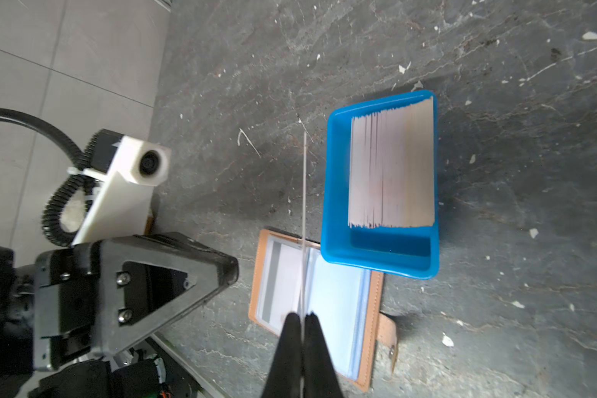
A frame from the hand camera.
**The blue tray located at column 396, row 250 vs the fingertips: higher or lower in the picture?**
higher

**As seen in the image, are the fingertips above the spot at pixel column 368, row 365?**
yes

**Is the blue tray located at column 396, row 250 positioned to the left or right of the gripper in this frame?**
right

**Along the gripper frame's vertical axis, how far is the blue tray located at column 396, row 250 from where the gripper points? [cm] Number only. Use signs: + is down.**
7.0

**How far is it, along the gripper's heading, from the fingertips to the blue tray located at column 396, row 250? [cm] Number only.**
11.9

